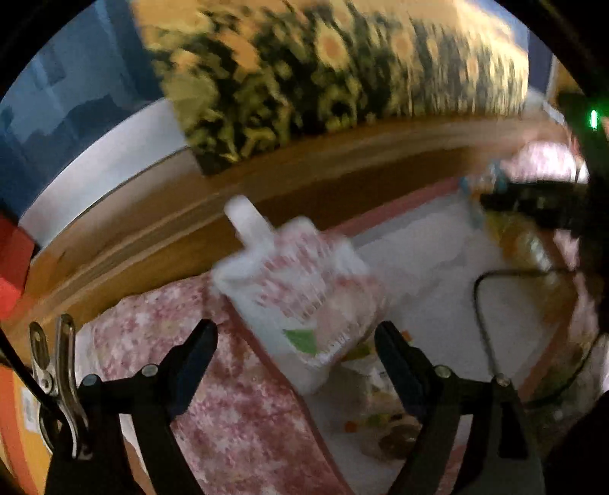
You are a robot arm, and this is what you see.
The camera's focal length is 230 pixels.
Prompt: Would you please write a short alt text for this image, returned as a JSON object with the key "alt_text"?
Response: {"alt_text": "Black gripper fingers near a pink and white packet on a patterned cloth, with a sunflower picture behind"}

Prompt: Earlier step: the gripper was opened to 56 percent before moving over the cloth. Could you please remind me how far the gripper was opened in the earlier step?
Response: 56 percent

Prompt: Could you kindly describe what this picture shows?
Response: A wide-angle view shows black gripper fingers in front of a pink and white packet over a pink-patterned cloth, with scissors at the left and a sunflower picture behind.

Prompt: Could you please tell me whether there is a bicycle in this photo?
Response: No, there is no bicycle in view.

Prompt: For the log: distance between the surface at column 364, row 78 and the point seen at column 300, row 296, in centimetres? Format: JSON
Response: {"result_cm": 15.1}

